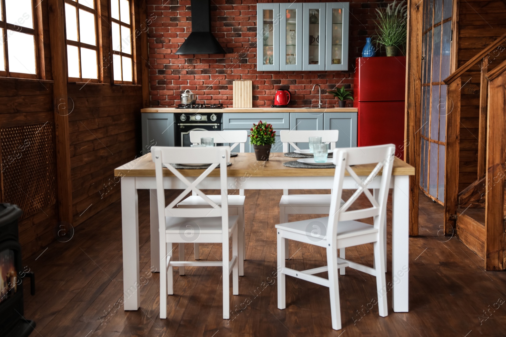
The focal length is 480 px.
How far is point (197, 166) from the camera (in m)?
2.326
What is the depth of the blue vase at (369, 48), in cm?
584.0
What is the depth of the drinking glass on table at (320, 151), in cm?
247.5
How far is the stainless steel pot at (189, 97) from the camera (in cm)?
610.9
